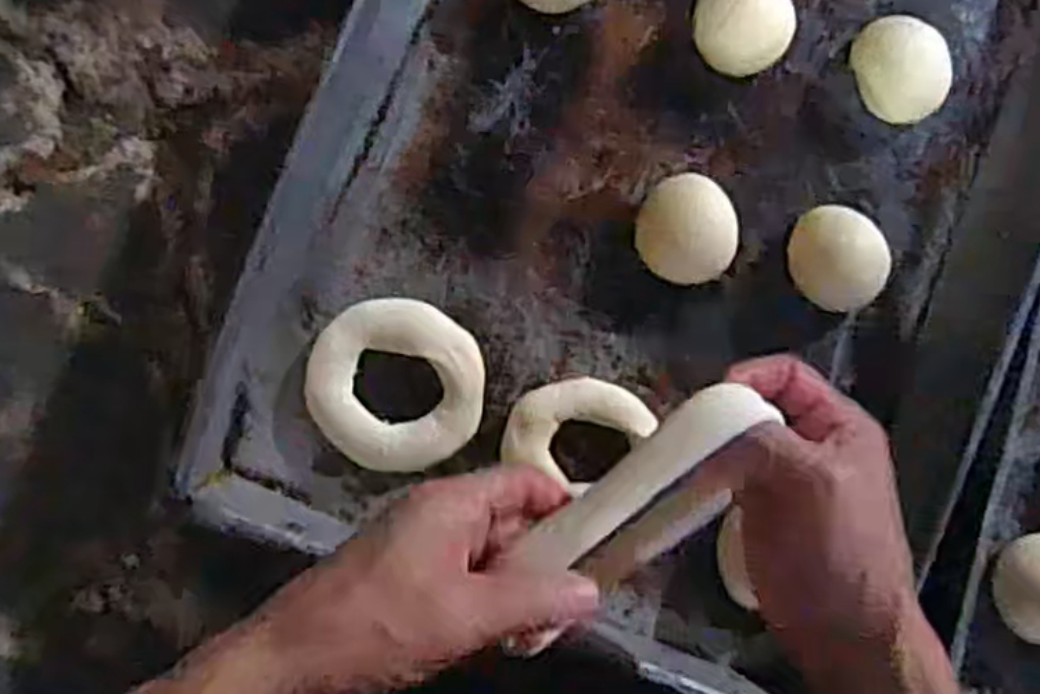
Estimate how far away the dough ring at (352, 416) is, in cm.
51.4
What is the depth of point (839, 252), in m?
0.541
